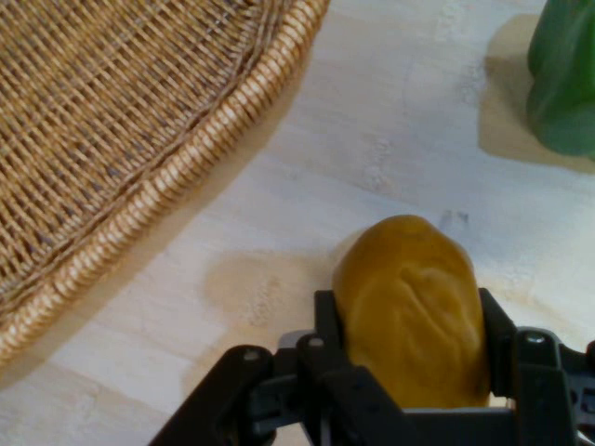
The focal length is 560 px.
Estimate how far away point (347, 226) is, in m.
0.254
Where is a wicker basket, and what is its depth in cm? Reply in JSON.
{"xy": [121, 122], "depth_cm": 25.8}
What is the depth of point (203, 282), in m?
0.260
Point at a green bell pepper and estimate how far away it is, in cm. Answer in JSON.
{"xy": [564, 78], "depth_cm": 18.4}
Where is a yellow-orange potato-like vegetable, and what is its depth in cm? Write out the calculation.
Location: (409, 297)
Edges: (343, 329), (480, 303)
Apparent span = sqrt((480 - 343)^2 + (329 - 303)^2) = 139 px
True span: about 3.9 cm
Depth = focal length * true span / apparent span = 560 * 3.9 / 139 = 15.7 cm
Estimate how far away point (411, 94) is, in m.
0.259
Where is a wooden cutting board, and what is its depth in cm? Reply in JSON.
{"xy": [307, 214], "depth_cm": 25.8}
